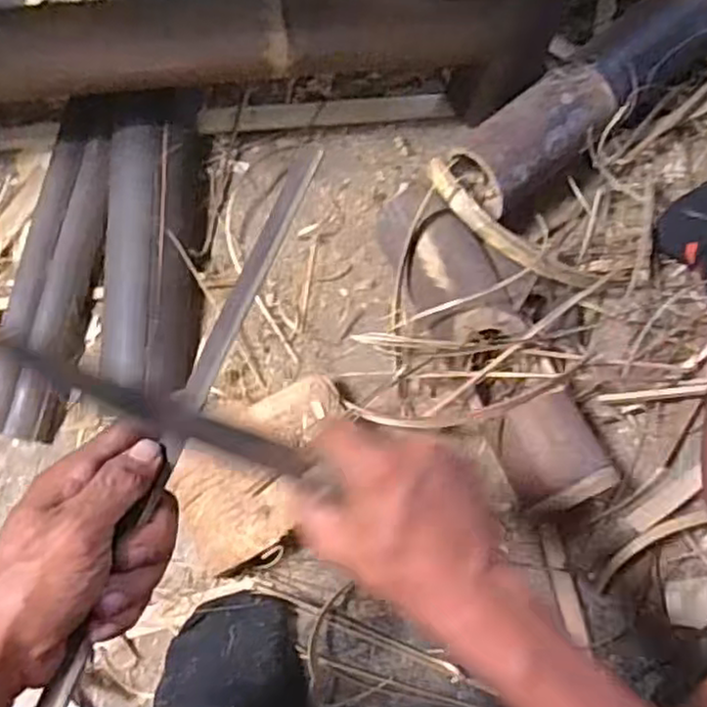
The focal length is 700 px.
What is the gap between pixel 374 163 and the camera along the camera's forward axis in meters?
0.701

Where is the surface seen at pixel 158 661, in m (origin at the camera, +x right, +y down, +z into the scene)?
(-0.166, 0.263, 0.570)

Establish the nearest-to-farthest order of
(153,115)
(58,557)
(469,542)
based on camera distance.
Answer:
(58,557), (469,542), (153,115)

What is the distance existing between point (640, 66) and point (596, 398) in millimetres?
290

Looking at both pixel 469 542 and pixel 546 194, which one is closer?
pixel 469 542

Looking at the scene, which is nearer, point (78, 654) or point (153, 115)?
point (78, 654)

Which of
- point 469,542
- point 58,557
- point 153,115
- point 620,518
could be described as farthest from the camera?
point 153,115

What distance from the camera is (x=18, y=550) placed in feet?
1.011

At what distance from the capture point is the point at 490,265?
636 mm

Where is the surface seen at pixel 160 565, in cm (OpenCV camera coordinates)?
(-10.1, 11.2, 35.4)

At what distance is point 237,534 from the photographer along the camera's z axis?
560mm

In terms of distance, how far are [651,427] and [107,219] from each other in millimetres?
525

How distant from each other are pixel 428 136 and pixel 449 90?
5.0 cm

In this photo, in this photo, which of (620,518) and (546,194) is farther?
(546,194)

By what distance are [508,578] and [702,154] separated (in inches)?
20.82

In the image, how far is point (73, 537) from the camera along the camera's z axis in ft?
1.016

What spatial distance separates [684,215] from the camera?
65.7cm

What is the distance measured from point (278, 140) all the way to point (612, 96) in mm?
303

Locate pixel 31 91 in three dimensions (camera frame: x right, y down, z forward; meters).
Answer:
(-0.295, -0.235, 0.662)

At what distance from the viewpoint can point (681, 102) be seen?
0.701m

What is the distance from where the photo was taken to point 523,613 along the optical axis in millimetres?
348

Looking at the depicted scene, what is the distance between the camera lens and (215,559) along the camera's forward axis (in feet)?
1.811

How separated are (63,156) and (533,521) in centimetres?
53.8
